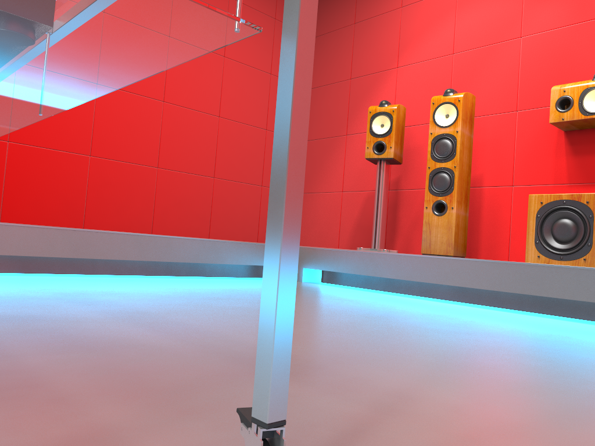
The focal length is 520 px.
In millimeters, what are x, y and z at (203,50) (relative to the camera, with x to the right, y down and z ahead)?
(-115, -212, 632)

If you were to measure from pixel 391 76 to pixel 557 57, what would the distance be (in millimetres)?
1297

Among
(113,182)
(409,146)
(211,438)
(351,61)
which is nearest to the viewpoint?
(211,438)

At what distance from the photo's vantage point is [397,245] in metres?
4.01

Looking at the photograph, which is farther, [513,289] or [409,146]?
[409,146]

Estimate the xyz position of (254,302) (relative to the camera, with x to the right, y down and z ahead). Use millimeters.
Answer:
(-179, 330, 2129)

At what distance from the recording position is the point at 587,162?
3068 mm

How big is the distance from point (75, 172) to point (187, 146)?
2.90 feet

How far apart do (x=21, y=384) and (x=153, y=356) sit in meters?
0.28

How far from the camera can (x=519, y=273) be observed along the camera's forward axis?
2518 mm

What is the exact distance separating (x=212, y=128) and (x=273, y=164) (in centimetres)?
377

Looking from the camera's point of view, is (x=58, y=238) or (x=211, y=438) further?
(x=58, y=238)

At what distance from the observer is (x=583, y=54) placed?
10.3ft

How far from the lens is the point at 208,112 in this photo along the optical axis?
13.5ft

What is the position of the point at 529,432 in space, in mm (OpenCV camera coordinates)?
(336, 304, 747)

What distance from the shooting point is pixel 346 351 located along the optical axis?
1253mm

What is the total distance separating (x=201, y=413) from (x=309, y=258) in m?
2.87

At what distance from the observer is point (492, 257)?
3445 mm

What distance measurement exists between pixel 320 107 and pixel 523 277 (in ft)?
9.14

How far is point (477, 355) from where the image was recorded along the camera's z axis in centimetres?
133

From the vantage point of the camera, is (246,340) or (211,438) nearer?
(211,438)

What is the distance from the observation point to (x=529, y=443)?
70 cm

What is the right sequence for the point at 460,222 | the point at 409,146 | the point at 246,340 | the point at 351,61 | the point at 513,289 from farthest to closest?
the point at 351,61, the point at 409,146, the point at 460,222, the point at 513,289, the point at 246,340
